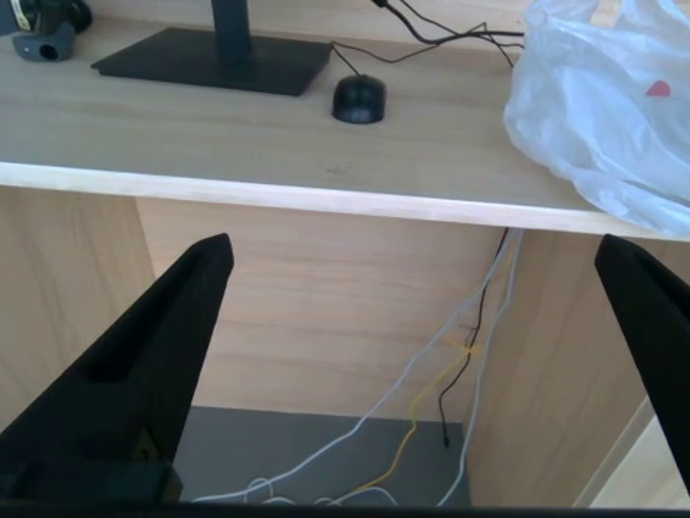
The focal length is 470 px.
1. Give me the range from the camera to the point at (498, 377). Measure in m.
approx. 0.909 meters
2. Give me the range from the camera to the point at (472, 449). Measure in m.
approx. 1.061 meters
3. Give me the range from the camera to the point at (651, 156). Measure in m.
approx. 0.281 meters
4. Give me the range from the camera to the point at (235, 346). Measure in m.
approx. 1.106 meters
5. Give me the range from the camera to the point at (263, 41). Measure in m.
approx. 0.636 meters
6. Give me the range from the camera to the point at (631, 312). Measure in m.
approx. 0.110 meters
